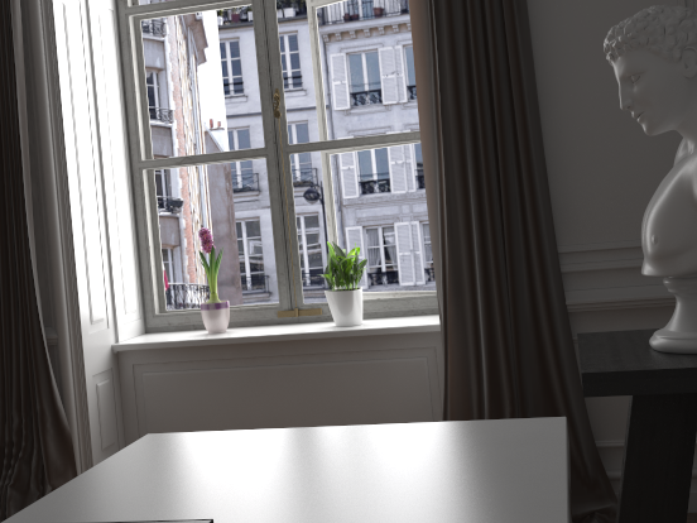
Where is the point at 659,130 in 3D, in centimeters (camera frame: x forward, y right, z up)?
(301, 82, 35)

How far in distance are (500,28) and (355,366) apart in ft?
5.06

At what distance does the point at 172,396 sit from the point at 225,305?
1.51ft

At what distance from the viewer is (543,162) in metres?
4.16

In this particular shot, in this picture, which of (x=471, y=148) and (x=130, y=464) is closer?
(x=130, y=464)

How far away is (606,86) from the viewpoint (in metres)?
4.15

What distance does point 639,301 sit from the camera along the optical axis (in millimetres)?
4138

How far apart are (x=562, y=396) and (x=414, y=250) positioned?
12.6 feet

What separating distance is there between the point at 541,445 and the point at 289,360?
2.80 m

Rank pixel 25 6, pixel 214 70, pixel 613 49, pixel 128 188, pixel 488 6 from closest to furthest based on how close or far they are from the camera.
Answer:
pixel 613 49, pixel 488 6, pixel 25 6, pixel 128 188, pixel 214 70

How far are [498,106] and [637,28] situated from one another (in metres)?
1.13

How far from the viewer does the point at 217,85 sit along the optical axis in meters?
7.97

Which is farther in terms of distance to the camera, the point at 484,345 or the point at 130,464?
the point at 484,345

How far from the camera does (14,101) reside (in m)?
4.49

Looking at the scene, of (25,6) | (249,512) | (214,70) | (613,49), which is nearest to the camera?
(249,512)

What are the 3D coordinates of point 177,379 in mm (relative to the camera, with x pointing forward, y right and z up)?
(4904, -752, -516)

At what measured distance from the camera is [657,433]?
3.11 m

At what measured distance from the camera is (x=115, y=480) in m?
2.06

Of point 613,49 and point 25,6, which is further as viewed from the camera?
point 25,6

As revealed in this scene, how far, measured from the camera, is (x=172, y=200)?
8.00m

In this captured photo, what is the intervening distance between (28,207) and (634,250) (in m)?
2.37

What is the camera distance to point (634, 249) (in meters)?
4.17

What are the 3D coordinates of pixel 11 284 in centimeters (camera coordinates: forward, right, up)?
(452, -138, -10)
